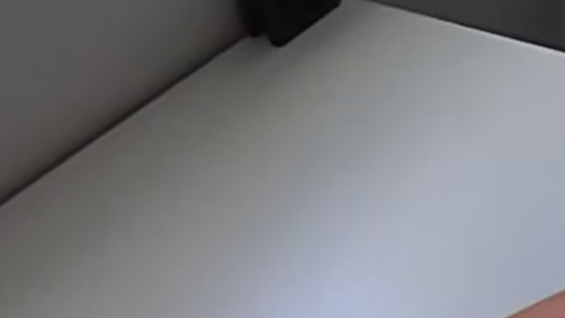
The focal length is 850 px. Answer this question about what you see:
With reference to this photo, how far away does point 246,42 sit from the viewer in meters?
0.727

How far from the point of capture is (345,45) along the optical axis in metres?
0.727

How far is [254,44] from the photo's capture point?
0.727 metres

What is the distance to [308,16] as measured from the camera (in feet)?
2.430

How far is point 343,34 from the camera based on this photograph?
73.7cm

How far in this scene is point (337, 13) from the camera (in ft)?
2.478

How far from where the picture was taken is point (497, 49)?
27.69 inches
